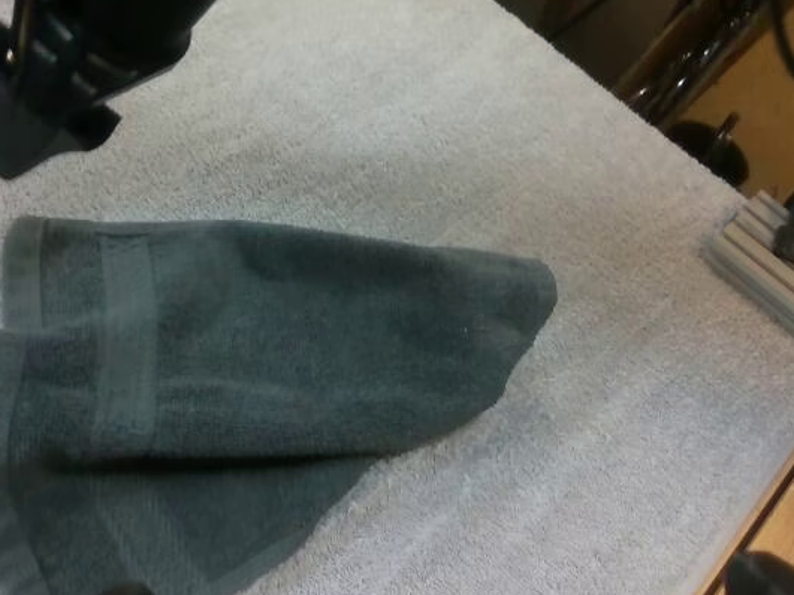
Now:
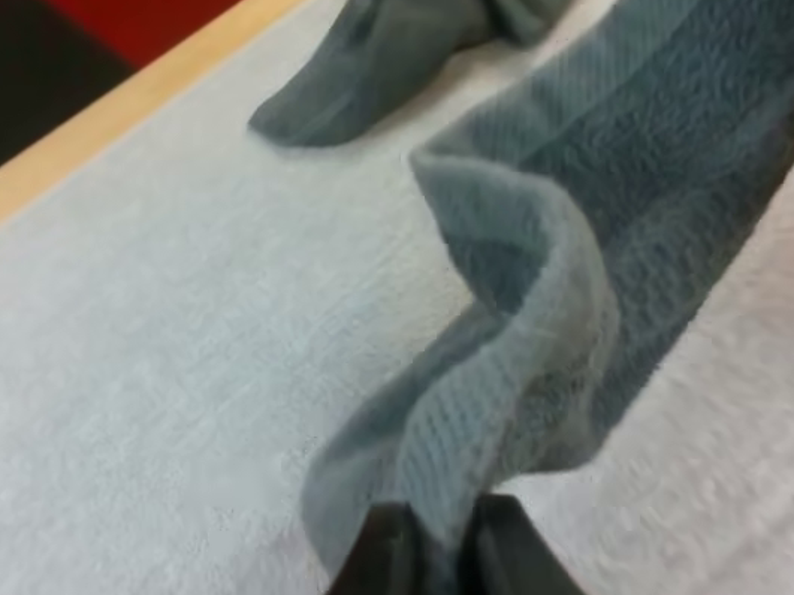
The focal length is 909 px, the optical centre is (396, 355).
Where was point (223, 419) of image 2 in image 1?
out of view
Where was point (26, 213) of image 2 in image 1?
out of view
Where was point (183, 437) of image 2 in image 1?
out of view
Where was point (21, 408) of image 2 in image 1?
out of view
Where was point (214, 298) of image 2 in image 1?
out of view
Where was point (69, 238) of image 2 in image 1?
out of view
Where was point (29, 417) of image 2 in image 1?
out of view
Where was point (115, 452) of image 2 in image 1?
out of view
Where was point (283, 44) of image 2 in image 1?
out of view
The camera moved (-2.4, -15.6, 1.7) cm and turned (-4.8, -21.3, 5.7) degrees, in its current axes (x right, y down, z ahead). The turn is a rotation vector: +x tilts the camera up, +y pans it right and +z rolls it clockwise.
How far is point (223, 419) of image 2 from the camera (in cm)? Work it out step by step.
Same point in image 1: out of view, so can't triangulate
Estimated depth ≈ 48.6 cm
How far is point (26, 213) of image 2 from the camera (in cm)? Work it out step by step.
Same point in image 1: out of view, so can't triangulate
Estimated depth ≈ 56.3 cm
